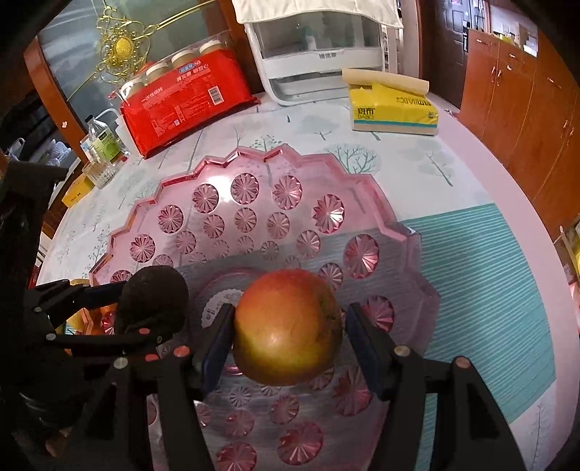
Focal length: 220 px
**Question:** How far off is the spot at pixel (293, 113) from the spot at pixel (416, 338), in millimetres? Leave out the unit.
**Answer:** 413

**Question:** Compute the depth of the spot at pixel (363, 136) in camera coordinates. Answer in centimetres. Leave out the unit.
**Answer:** 28.5

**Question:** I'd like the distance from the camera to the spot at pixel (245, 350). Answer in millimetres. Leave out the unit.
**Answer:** 89

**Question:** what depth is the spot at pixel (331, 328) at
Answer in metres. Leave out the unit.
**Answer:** 0.090

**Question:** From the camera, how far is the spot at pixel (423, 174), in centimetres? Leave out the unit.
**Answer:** 22.6

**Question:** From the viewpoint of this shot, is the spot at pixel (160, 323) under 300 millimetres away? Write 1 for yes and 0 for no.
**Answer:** 1

